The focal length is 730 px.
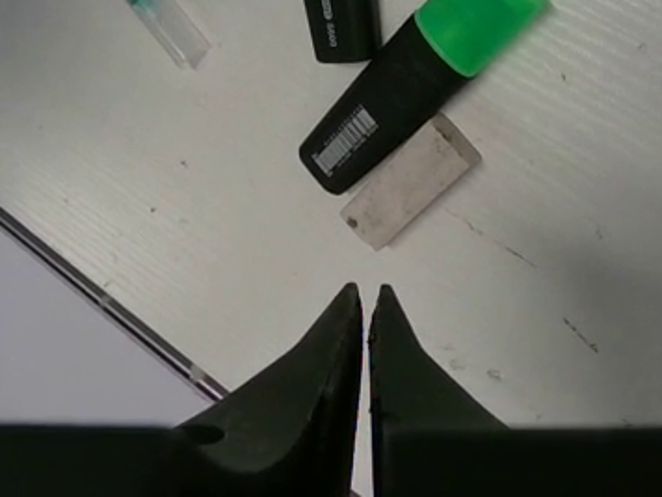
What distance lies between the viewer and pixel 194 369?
0.374m

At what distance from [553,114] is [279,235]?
0.129 m

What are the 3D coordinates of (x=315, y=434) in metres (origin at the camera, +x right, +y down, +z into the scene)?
(-0.002, 0.020, 0.079)

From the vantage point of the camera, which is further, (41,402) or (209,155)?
(41,402)

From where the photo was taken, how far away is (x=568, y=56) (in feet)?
0.695

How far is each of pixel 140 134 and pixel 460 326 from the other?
0.164m

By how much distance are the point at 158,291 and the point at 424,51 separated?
0.199m

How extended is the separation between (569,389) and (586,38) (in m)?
0.125

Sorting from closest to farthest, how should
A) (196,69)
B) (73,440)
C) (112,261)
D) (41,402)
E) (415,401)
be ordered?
(73,440)
(415,401)
(196,69)
(112,261)
(41,402)

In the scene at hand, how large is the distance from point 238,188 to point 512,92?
0.421 feet

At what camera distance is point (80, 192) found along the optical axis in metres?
0.367

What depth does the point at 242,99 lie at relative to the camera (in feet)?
0.944

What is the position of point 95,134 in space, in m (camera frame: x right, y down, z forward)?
(-0.108, -0.053, 0.344)

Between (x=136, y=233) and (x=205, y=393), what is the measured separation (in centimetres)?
8.6

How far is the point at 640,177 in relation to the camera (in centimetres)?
21.4

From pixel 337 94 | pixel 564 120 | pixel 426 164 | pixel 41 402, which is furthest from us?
pixel 41 402

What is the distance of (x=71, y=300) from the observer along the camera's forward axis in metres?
0.403

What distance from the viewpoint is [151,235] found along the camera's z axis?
1.149ft

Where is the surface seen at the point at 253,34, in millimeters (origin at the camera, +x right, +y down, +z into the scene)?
(-29, -80, 272)

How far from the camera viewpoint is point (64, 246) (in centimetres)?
39.3

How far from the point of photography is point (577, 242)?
0.234 meters

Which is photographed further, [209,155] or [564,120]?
[209,155]

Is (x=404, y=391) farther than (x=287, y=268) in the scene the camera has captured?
No
